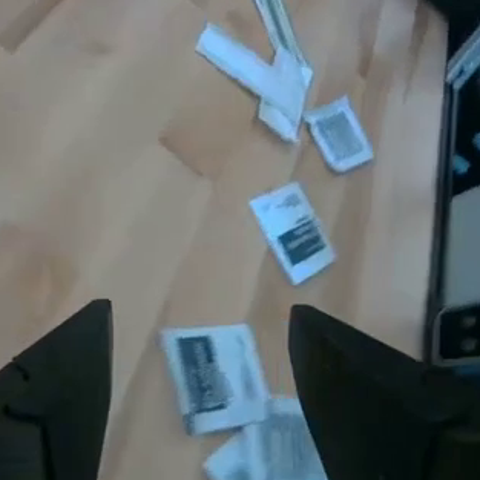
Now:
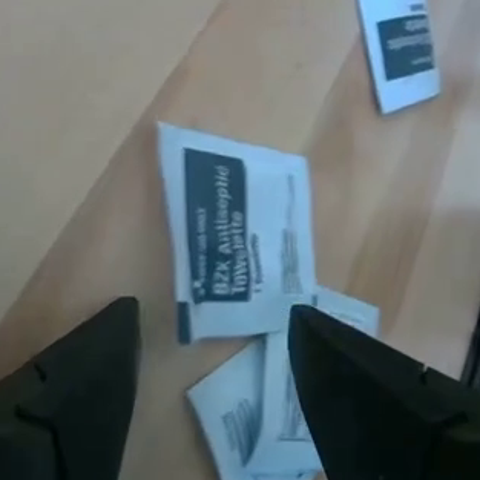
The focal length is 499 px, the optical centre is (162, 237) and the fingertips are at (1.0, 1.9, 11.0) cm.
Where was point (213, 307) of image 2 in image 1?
[206, 415]
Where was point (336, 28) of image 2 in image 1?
[251, 249]
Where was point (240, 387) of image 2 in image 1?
[233, 458]
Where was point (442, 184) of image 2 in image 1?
[359, 312]
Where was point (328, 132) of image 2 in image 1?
[260, 306]
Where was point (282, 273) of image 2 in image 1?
[244, 389]
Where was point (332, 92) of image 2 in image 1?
[256, 284]
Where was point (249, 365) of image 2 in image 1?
[237, 445]
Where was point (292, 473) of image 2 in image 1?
out of view
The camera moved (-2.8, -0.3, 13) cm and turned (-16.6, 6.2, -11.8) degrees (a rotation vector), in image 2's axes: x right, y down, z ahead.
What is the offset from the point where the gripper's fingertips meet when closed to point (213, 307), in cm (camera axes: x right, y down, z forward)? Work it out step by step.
Same point in image 1: (206, 415)
Lens distortion: small
Corrected for the turn = (206, 415) rotated by (16.6, -6.2, 11.8) degrees = (130, 264)
Disparity in x = 130 − 213 = -83 px
Pixels from centre = 130 − 162 = -32 px
Depth = (focal length × move right − pixels from centre × move ahead) ÷ disparity = (499 × (-2.8) − (-32) × 13) ÷ (-83) = (-1397.2 − (-416)) ÷ (-83) = -981.2 ÷ (-83) = 11.8 cm
Right of the camera = (x − centre x) × depth ÷ focal length = (213 − 162) × 11.8 ÷ 499 = 1.2 cm
Down from the camera = (y − centre y) × depth ÷ focal length = (307 − 237) × 11.8 ÷ 499 = 1.7 cm
From the fingertips = (right, down, depth) − fingertips = (1.2, 1.7, 11.8) − (1.0, 1.9, 11.0) = (0.2, -0.2, 0.8) cm
Between the fingers? maybe
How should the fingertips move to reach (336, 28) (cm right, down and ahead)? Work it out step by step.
Same point in image 1: (251, 249)
Lens distortion: small
Corrected for the turn = (251, 249) rotated by (16.6, -6.2, 11.8) degrees = (209, 116)
Disparity in x = 209 − 336 = -127 px
Pixels from centre = 209 − 162 = 47 px
Depth = (focal length × move right − pixels from centre × move ahead) ÷ disparity = (499 × (-2.8) − 47 × 13) ÷ (-127) = (-1397.2 − 611) ÷ (-127) = -2008.2 ÷ (-127) = 15.8 cm
Right of the camera = (x − centre x) × depth ÷ focal length = (336 − 162) × 15.8 ÷ 499 = 5.5 cm
Down from the camera = (y − centre y) × depth ÷ focal length = (28 − 237) × 15.8 ÷ 499 = -6.6 cm
From the fingertips = (right, down, depth) − fingertips = (5.5, -6.6, 15.8) − (1.0, 1.9, 11.0) = (4.5, -8.5, 4.8) cm
Between the fingers? no
